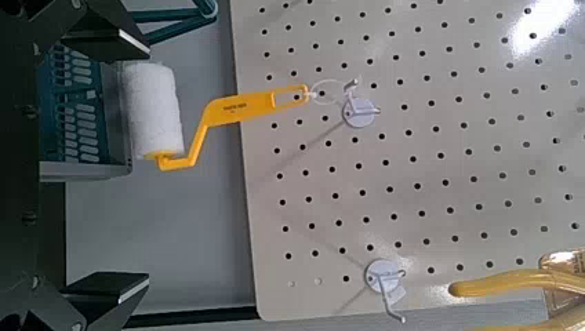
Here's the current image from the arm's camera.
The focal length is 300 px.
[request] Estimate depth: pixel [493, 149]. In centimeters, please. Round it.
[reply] approximately 31 cm
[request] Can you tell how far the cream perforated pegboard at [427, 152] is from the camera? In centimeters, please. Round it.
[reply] approximately 32 cm
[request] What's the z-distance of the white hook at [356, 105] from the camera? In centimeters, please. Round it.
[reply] approximately 33 cm
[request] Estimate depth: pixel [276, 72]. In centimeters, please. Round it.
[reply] approximately 35 cm
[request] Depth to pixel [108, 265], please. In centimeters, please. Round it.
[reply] approximately 38 cm
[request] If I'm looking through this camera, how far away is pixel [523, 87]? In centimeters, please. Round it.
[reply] approximately 31 cm
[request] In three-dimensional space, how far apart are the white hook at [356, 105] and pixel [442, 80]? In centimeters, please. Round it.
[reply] approximately 10 cm
